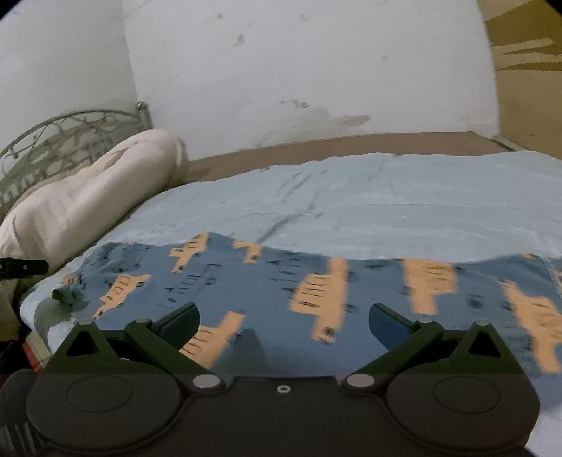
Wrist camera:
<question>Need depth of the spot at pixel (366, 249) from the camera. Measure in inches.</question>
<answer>11 inches</answer>
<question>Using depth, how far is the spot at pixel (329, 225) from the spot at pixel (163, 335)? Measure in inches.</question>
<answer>11 inches</answer>
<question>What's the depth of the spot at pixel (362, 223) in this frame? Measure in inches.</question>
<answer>13 inches</answer>
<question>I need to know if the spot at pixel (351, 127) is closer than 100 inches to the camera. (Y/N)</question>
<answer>Y</answer>
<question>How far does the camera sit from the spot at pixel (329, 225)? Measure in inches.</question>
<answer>13 inches</answer>
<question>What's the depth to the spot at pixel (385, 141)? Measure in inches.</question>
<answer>41 inches</answer>
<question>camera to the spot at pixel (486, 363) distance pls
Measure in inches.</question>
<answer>2 inches</answer>
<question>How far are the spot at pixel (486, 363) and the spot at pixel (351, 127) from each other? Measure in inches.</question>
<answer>56 inches</answer>
